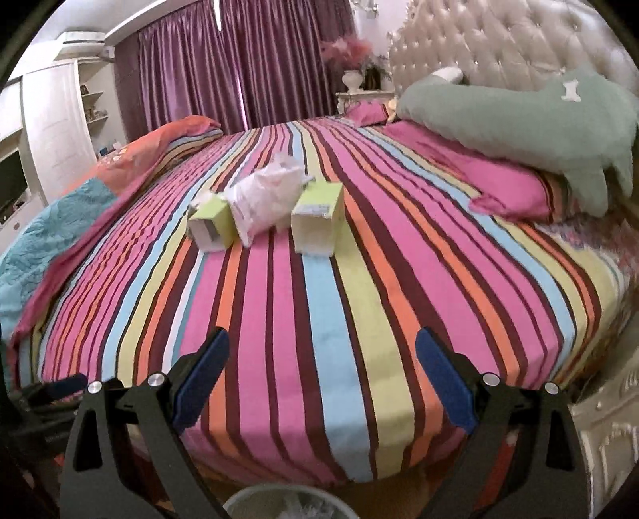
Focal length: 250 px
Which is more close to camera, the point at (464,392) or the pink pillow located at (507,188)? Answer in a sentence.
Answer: The point at (464,392) is nearer.
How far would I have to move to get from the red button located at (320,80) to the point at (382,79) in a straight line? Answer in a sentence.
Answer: I can't tell, because I don't see any red button.
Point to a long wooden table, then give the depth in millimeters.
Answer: No long wooden table in view, so I can't say.
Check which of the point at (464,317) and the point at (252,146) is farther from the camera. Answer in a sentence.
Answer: The more distant is the point at (252,146).
